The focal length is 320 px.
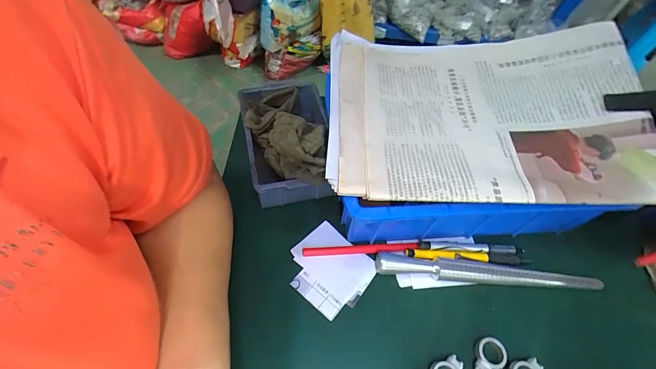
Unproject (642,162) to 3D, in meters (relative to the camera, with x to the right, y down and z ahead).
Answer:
(0.265, -0.018, 0.271)

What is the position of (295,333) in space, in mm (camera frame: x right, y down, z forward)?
(-30, 138, 296)

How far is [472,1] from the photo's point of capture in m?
1.41

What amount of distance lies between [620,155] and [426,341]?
23.7cm

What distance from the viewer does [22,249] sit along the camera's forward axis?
0.13 m

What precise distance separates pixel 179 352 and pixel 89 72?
0.608 ft

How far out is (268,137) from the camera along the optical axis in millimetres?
344

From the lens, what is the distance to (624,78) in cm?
29.6

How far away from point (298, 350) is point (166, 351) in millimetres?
111

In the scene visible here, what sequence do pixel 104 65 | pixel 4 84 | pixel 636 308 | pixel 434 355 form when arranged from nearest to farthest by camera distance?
pixel 4 84 → pixel 104 65 → pixel 434 355 → pixel 636 308

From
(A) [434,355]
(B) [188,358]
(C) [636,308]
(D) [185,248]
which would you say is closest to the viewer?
(B) [188,358]

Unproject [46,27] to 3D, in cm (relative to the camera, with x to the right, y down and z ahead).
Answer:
(-12.0, -6.7, 13.7)

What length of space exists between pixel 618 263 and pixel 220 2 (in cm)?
212.7

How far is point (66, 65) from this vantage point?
0.475 ft

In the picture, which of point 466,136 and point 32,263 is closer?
point 32,263

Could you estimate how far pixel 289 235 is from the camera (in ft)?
1.14

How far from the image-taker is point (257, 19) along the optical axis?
182.5cm

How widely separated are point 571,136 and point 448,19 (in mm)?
1440

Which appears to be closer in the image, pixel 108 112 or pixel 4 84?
pixel 4 84

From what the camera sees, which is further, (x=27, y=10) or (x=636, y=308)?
(x=636, y=308)

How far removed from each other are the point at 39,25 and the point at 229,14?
184.0 centimetres

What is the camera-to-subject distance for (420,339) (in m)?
0.30

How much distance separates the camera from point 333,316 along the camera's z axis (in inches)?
12.12
